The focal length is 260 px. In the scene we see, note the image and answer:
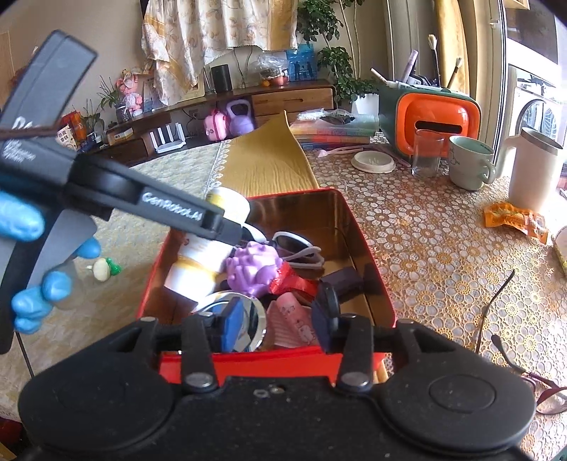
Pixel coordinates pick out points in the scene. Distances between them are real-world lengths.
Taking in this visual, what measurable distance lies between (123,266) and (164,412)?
1.101 ft

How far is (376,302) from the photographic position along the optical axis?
0.628ft

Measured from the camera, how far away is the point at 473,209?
320 millimetres

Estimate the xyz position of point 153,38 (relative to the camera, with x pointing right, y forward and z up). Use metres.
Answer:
(-0.874, 1.270, 1.422)

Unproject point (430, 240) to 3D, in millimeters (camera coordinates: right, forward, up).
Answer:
(185, 287, 2)

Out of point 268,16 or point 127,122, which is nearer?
point 268,16

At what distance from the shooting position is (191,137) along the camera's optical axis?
6.077 ft

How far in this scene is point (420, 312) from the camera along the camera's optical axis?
21.7 cm

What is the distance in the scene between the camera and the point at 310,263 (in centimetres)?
25.3

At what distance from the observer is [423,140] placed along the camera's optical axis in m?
0.374

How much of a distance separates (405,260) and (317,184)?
19.2cm

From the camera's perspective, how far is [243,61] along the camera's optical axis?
1581mm

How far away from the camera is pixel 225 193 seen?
0.237 meters

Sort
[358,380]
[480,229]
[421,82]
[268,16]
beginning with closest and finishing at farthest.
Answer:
[358,380] < [480,229] < [421,82] < [268,16]

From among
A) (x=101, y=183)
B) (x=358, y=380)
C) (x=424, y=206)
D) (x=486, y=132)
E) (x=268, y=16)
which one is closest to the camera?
(x=358, y=380)

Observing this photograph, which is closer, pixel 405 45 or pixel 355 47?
pixel 405 45

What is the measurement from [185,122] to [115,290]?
1.914 metres

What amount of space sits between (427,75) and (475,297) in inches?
61.07

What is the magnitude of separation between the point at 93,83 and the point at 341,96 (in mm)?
2079

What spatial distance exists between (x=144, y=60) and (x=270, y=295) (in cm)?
218.8

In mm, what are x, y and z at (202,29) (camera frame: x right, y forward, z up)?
(-510, 1283, 1415)

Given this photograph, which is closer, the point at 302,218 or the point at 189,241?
the point at 189,241

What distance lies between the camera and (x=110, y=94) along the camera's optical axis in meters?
1.596
